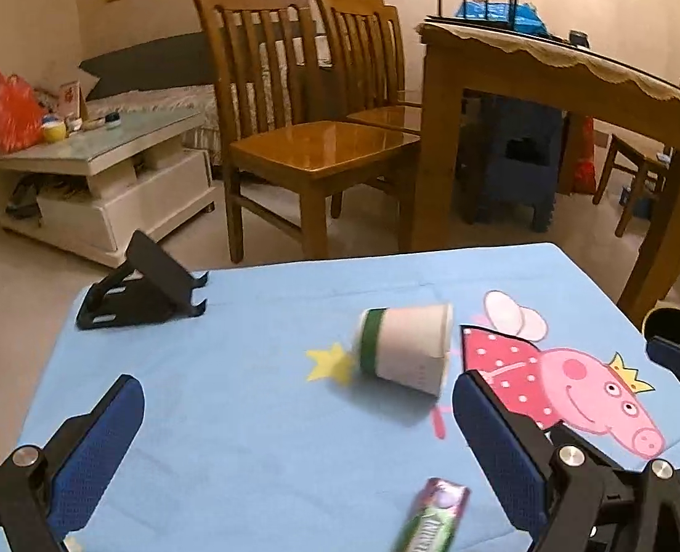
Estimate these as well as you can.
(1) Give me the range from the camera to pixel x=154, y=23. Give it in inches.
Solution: I'd say 86.3 inches.
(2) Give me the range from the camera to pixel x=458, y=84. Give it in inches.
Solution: I'd say 29.4 inches.
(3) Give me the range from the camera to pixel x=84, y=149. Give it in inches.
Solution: I'd say 38.5 inches.
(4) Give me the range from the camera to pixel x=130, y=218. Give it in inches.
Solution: I'd say 44.9 inches.
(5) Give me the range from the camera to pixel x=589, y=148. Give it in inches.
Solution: I'd say 70.7 inches.
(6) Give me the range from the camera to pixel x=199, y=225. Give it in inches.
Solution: I'd say 56.2 inches.
